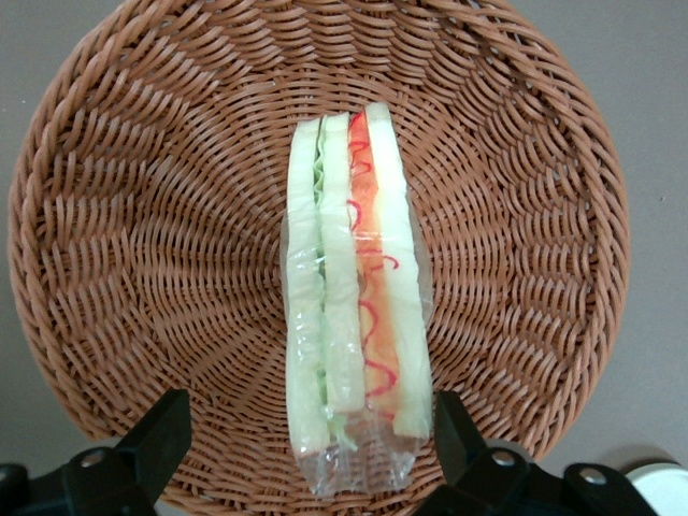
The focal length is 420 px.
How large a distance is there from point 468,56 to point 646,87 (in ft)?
0.393

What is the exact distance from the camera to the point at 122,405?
228 mm

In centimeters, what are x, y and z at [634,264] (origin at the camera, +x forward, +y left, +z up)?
(25.3, -17.6, -0.1)

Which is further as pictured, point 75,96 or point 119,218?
point 119,218

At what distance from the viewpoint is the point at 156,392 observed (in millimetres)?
244

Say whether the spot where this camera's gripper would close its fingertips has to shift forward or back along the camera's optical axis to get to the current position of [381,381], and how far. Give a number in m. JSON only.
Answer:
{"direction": "back", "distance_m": 0.026}

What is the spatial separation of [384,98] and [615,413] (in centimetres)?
24.9

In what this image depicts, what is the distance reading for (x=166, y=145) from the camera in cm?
22.8

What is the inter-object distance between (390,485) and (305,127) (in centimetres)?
15.6

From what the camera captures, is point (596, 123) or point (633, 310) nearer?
point (596, 123)

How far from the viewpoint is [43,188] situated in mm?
195

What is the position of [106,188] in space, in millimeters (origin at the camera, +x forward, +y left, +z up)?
(218, 126, 39)

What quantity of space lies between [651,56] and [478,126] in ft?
0.356

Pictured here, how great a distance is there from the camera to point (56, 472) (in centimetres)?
10.3

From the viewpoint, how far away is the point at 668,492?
11.06 inches

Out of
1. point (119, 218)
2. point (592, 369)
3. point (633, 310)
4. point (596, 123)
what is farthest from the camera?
point (633, 310)

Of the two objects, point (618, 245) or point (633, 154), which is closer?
point (618, 245)

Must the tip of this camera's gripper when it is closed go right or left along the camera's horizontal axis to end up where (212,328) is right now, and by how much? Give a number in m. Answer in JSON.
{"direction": "left", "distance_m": 0.069}

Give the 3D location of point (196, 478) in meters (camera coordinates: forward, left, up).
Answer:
(0.233, 0.085, -0.121)

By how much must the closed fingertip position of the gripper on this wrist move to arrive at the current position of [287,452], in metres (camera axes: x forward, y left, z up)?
(0.095, 0.025, -0.065)

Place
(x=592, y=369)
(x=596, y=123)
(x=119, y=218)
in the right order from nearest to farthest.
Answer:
1. (x=596, y=123)
2. (x=592, y=369)
3. (x=119, y=218)

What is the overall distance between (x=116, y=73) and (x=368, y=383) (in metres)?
0.177

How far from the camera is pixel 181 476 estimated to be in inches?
9.07

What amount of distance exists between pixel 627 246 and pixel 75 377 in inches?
11.04

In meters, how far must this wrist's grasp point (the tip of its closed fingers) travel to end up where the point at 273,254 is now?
0.104

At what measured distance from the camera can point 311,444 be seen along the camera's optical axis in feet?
0.444

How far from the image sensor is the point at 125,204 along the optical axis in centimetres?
23.2
